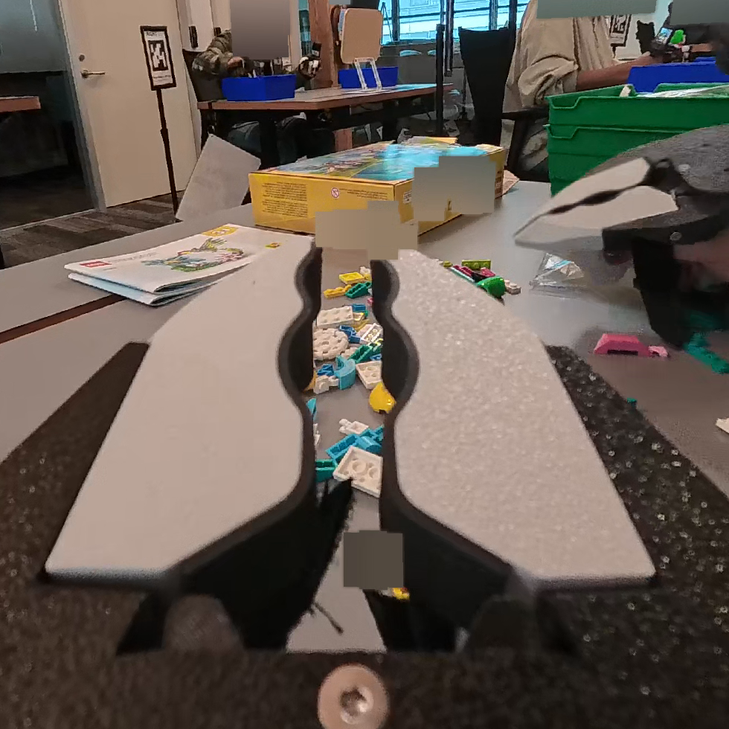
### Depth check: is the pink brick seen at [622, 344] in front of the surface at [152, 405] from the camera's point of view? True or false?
False

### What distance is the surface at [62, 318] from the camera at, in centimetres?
43.9

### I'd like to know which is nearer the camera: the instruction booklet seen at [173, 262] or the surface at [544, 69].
instruction booklet seen at [173, 262]

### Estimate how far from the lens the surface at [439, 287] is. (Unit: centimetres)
10.9

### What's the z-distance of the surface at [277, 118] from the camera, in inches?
102.1

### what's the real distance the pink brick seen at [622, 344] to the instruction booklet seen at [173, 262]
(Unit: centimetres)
37.7

